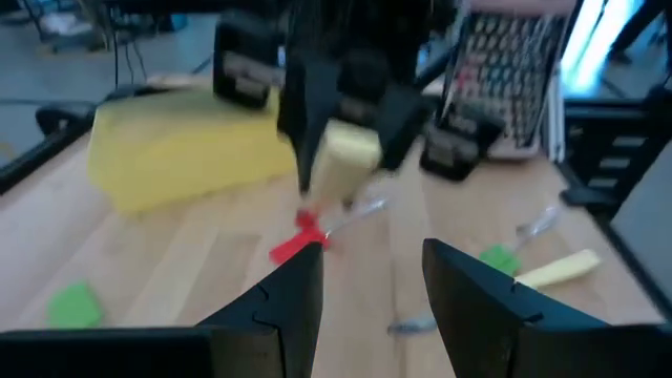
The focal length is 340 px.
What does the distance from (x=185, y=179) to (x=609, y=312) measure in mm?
452

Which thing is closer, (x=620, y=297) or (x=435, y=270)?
(x=435, y=270)

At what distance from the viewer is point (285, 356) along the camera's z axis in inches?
2.43

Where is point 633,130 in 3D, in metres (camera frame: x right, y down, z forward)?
(0.498, -0.105, 0.568)

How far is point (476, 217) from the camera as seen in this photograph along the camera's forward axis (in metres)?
0.393

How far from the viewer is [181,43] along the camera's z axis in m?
3.701

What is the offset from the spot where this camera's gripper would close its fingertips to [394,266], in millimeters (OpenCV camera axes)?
(45, 54, 229)

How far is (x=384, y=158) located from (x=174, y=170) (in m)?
0.284

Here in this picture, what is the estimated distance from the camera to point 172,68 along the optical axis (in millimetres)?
3091

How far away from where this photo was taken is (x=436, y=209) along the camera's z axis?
40.5 cm

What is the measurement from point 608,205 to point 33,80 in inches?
163.36

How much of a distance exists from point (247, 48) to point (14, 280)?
0.336 m

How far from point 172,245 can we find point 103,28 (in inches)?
182.36

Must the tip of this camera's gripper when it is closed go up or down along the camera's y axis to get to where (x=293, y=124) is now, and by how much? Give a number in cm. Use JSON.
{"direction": "up", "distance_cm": 6.1}

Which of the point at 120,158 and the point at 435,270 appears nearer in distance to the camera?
the point at 435,270

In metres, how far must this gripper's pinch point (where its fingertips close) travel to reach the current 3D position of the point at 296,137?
0.119

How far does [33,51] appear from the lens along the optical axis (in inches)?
142.26

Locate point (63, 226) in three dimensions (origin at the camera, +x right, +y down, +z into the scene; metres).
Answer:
(-0.316, 0.039, 0.386)

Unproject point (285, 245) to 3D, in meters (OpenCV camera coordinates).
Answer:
(-0.056, 0.055, 0.356)

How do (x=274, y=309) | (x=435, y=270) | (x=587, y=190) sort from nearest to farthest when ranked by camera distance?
(x=274, y=309)
(x=435, y=270)
(x=587, y=190)

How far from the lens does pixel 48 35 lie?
3717mm

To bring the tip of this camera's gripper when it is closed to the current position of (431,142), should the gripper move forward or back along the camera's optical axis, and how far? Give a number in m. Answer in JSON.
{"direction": "forward", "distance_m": 0.111}

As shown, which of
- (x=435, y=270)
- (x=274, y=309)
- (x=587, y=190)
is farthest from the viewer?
(x=587, y=190)

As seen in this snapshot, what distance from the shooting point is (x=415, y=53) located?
207 millimetres

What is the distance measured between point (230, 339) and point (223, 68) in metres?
0.204

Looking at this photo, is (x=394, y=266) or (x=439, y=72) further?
(x=439, y=72)

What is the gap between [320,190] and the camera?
0.480 ft
